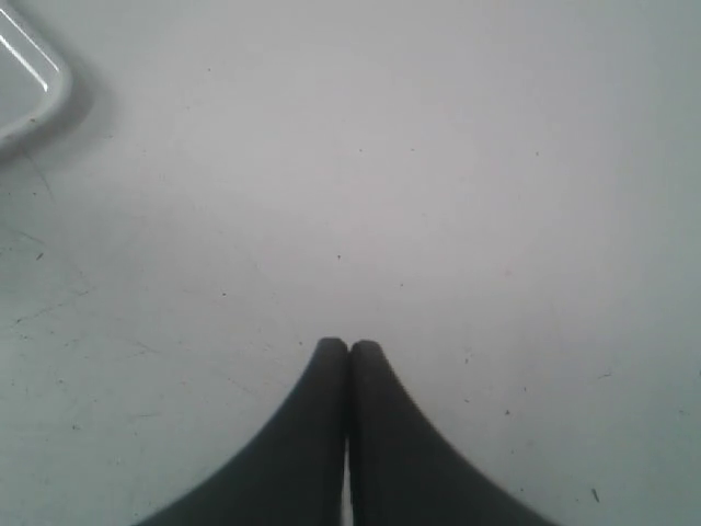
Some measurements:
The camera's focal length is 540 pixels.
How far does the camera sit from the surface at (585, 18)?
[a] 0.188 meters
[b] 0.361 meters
b

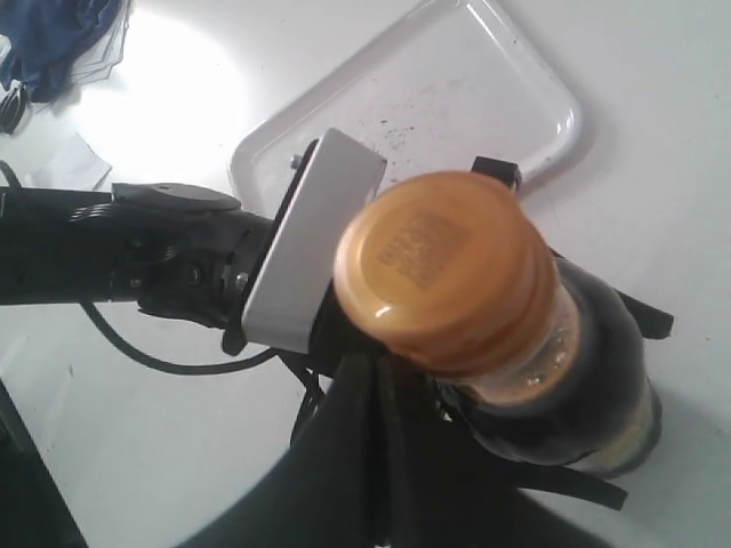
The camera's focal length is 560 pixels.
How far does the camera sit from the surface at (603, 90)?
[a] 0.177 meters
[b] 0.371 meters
b

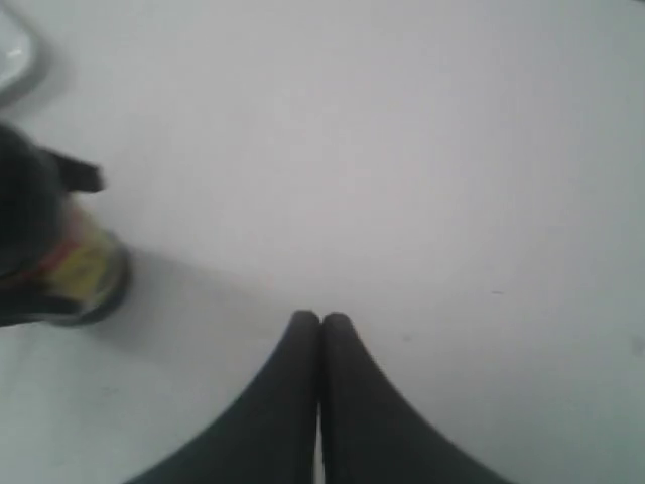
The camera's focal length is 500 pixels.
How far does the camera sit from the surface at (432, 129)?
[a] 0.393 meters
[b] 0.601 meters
a

